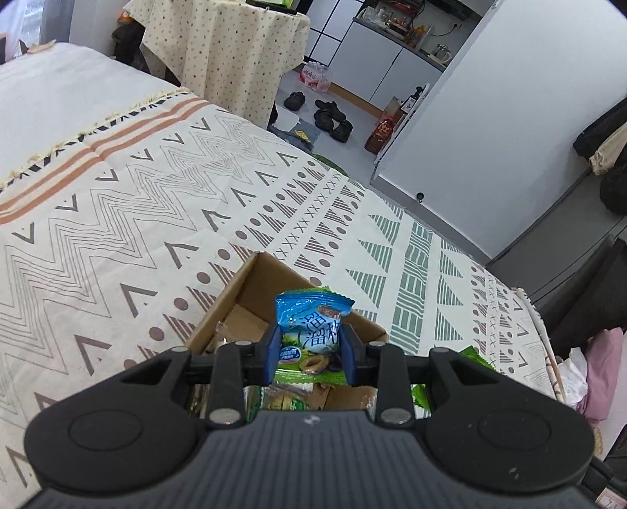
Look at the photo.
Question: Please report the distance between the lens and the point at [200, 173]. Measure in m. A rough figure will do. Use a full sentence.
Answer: The distance from the camera to the point at [200, 173] is 0.44 metres.

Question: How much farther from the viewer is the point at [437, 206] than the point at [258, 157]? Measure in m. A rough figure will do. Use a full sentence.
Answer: The difference in camera distance, the point at [437, 206] minus the point at [258, 157], is 0.98 metres.

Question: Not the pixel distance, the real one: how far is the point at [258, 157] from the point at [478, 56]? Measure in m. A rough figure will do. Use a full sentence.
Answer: The segment joining the point at [258, 157] and the point at [478, 56] has a length of 1.19 metres.

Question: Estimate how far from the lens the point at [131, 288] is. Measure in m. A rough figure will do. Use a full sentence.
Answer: Relative to the camera, the point at [131, 288] sits at a depth of 0.28 metres.

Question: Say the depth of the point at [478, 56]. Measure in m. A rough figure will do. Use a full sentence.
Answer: From where the picture was taken, the point at [478, 56] is about 0.91 metres away.

